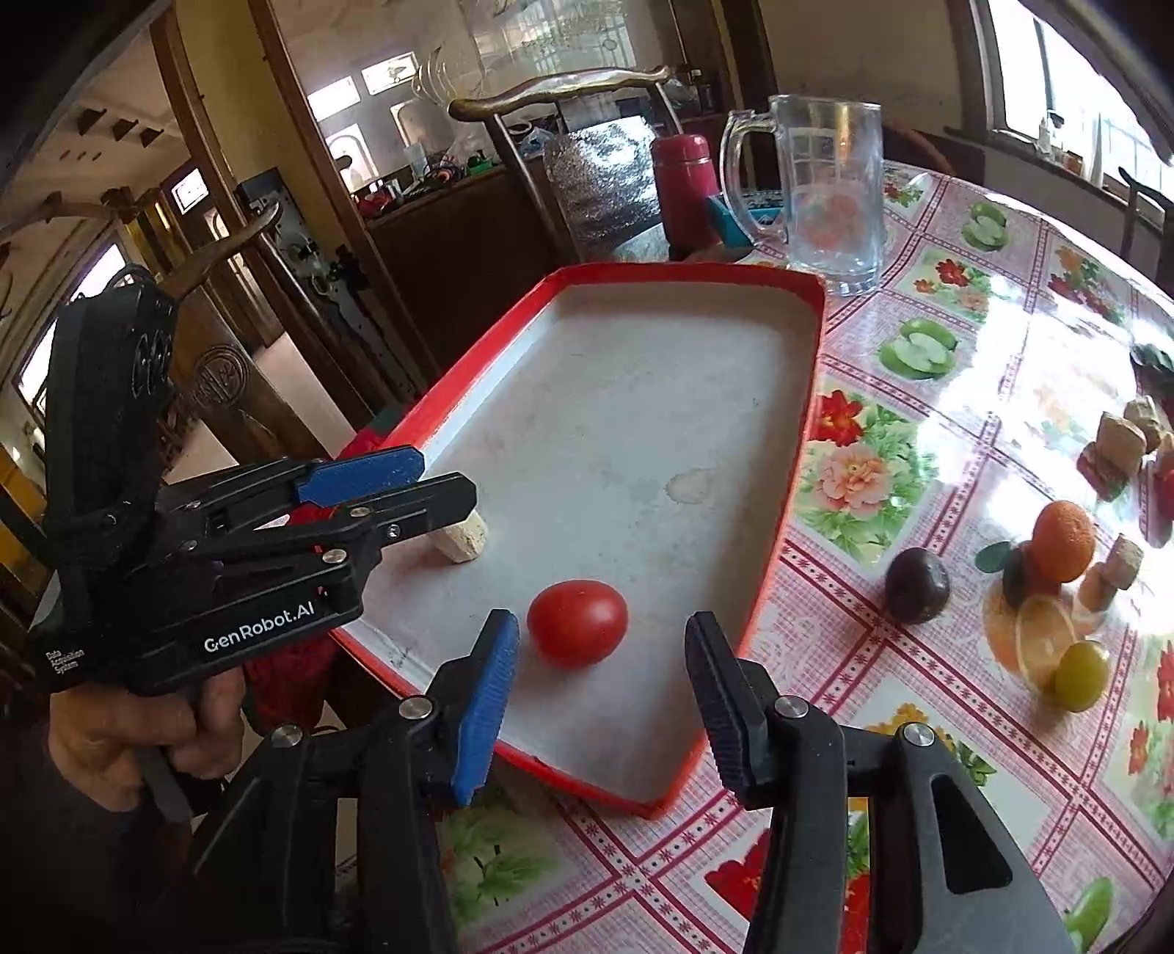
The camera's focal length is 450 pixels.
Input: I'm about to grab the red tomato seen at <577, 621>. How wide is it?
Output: 3.3cm or so.
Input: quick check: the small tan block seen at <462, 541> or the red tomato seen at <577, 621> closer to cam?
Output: the red tomato
